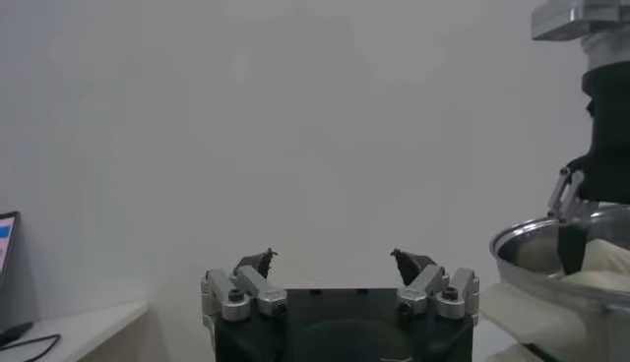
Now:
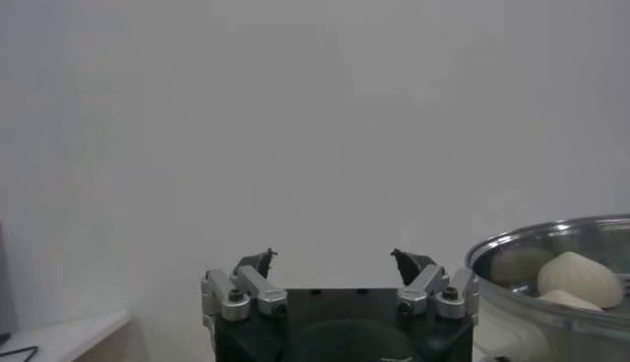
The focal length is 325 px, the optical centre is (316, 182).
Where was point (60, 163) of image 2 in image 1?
[77, 156]
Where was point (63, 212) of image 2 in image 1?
[81, 204]
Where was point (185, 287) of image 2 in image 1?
[201, 278]
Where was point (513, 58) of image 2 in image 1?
[534, 44]
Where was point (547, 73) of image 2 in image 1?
[570, 58]
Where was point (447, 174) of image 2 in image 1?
[465, 164]
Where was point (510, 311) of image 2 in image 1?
[542, 296]
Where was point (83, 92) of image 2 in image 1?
[99, 85]
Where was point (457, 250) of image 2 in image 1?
[475, 241]
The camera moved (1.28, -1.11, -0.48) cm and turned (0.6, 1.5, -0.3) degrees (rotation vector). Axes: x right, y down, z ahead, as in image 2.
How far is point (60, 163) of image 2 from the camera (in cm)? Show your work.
Match in image 1: (77, 156)
Lens distortion: small
With the camera's turn undone = (77, 156) rotated by (-0.6, -1.5, 0.3) degrees = (64, 158)
Shift in y = 158 - 163 = -5 px, too small to triangulate
Depth by eye ≈ 64.1 cm
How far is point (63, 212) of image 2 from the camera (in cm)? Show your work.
Match in image 1: (81, 204)
Lens distortion: small
With the camera's turn undone = (81, 204) rotated by (-0.6, -1.5, 0.3) degrees = (67, 207)
Shift in y = 207 - 212 = -5 px, too small to triangulate
Depth by eye ≈ 65.1 cm
